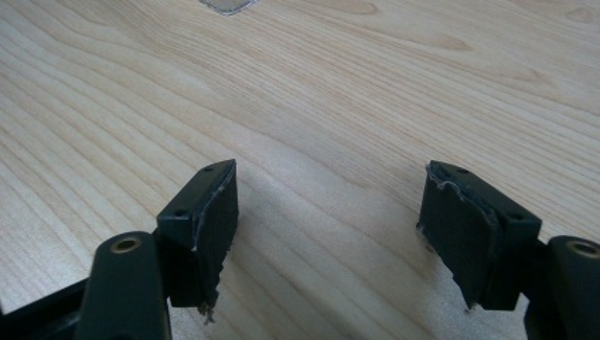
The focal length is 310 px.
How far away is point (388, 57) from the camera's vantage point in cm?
14.7

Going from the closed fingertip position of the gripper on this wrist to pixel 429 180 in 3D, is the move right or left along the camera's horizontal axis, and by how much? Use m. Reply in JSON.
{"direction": "right", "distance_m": 0.028}

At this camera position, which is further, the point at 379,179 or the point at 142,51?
the point at 142,51

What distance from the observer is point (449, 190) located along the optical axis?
0.08 meters

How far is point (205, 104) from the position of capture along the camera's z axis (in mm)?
133

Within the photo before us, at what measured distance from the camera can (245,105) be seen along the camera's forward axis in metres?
0.13

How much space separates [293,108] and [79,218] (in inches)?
3.54

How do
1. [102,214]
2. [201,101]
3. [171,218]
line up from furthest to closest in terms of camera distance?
[201,101], [102,214], [171,218]

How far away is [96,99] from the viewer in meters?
0.13

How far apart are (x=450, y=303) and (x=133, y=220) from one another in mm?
108

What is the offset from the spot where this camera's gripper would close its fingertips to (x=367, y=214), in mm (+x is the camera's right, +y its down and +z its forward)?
(15, 9, -4)

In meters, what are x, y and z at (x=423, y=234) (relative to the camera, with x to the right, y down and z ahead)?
(0.042, 0.022, 0.105)

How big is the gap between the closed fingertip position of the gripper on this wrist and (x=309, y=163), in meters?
0.01

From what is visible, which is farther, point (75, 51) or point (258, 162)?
point (75, 51)

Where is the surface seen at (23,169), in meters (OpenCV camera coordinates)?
(-0.106, 0.000, 0.117)

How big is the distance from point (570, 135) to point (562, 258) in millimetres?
100

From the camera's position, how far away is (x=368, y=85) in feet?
0.45

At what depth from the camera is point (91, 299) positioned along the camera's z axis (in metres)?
0.05

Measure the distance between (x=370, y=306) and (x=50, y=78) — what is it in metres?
0.17

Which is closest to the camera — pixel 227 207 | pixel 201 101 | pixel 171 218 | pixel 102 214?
pixel 171 218

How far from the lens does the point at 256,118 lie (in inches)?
5.08

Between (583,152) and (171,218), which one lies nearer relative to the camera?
(171,218)

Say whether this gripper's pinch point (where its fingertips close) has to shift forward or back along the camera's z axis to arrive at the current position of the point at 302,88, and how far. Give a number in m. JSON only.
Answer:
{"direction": "forward", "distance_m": 0.025}

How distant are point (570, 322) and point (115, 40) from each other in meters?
0.19

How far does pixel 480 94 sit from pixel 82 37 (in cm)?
19.3

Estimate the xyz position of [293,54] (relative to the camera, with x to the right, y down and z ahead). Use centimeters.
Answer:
(-0.3, -5.5, 14.7)

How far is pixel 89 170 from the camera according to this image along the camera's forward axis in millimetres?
117
